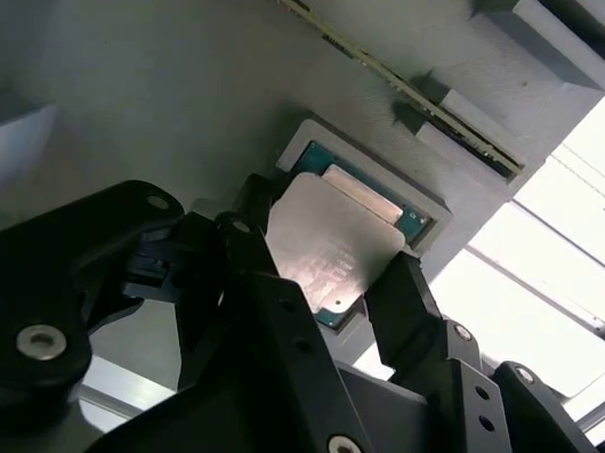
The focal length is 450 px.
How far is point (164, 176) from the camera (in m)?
0.15
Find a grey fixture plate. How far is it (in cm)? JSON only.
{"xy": [163, 89], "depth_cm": 14.0}
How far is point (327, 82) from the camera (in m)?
0.14
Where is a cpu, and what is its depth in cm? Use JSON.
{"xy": [336, 241], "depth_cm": 14.7}
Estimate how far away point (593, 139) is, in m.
0.15
